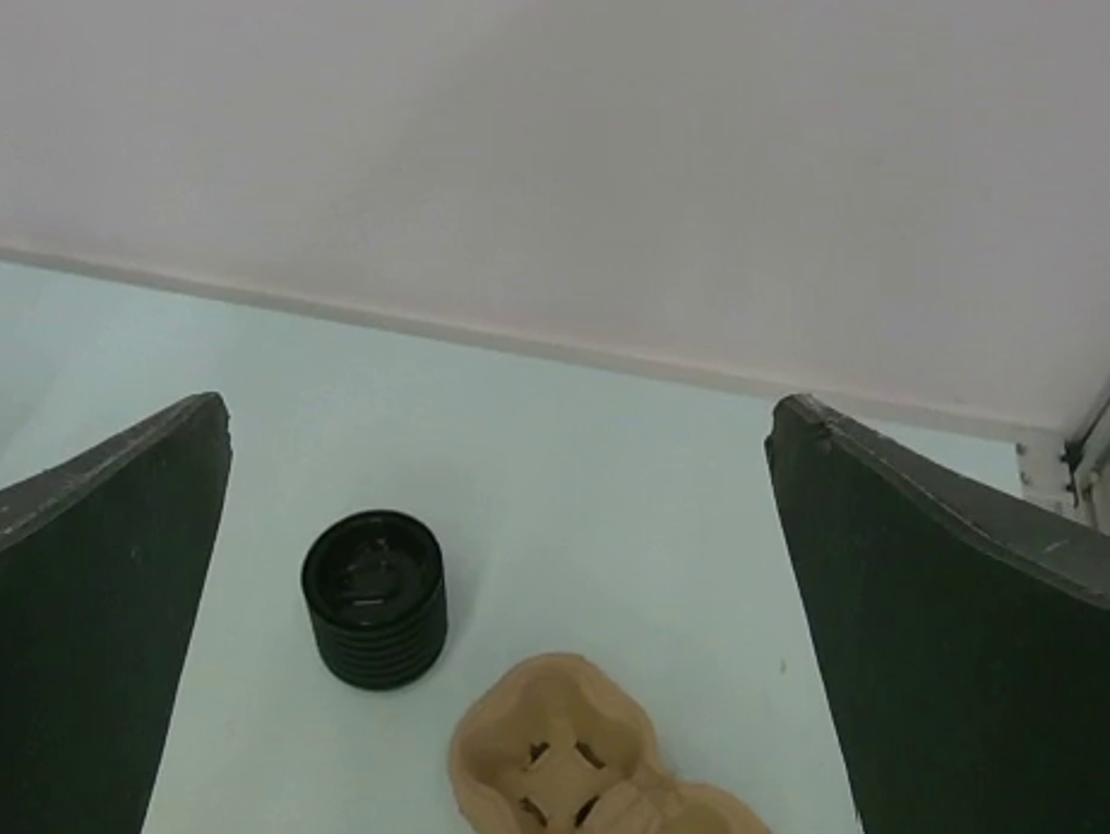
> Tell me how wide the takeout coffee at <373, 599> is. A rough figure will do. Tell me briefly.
The real-world width of the takeout coffee at <373, 599> is close to 9 cm.
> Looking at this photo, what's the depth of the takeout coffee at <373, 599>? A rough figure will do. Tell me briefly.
In this image, the depth of the takeout coffee at <373, 599> is roughly 60 cm.
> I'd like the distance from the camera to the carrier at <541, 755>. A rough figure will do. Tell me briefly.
The depth of the carrier at <541, 755> is 56 cm.
